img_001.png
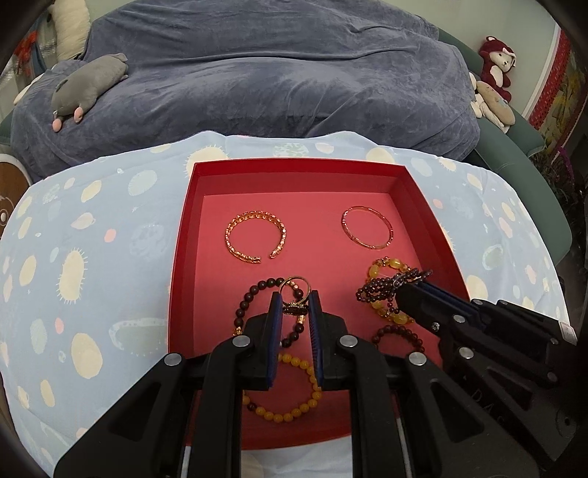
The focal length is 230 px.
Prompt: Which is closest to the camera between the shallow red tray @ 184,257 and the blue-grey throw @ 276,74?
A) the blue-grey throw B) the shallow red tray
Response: B

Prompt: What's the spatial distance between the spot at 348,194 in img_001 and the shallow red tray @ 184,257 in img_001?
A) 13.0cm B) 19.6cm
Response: B

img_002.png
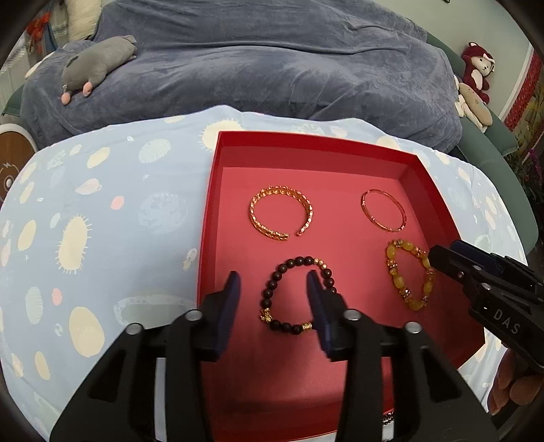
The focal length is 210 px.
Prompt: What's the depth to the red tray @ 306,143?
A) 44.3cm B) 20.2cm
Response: B

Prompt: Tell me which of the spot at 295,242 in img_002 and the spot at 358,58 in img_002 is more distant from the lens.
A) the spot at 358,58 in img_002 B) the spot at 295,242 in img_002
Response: A

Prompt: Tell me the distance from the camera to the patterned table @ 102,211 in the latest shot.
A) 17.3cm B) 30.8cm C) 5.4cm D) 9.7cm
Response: A

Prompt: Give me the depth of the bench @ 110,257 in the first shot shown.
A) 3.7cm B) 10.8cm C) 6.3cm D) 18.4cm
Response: D

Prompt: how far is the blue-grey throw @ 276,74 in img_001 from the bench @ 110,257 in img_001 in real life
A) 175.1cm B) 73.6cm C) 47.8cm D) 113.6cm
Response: B

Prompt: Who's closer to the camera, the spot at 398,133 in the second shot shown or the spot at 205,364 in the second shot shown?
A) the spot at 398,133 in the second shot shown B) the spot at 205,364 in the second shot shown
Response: B

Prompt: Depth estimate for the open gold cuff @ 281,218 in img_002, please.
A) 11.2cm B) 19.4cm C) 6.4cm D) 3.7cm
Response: B

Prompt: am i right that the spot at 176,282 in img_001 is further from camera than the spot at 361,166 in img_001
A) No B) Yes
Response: A

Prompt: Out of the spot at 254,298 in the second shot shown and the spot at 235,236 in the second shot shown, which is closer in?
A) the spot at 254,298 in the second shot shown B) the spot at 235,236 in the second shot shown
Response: A

